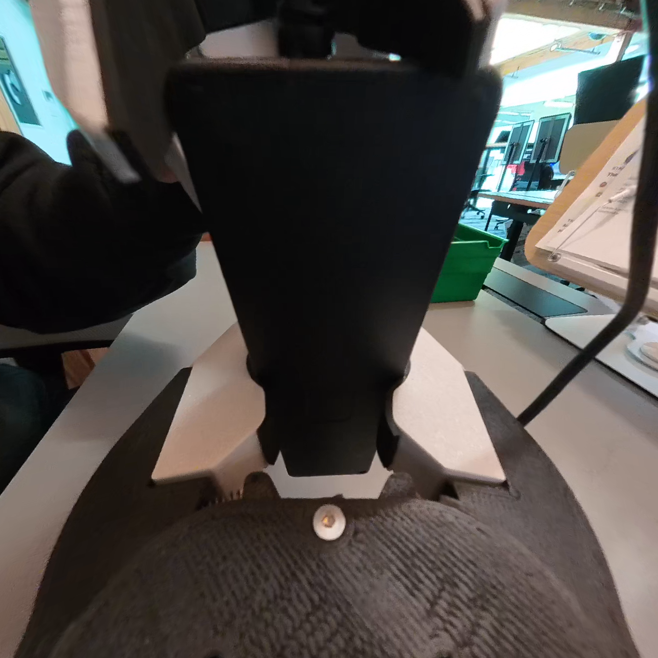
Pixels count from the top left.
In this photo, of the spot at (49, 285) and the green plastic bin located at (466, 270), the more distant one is the green plastic bin located at (466, 270).
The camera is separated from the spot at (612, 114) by 131.7 cm.
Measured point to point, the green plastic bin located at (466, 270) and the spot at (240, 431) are 44.3 cm apart.
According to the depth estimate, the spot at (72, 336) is 39.9 cm from the camera.
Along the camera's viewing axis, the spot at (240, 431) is 6.9 cm out.
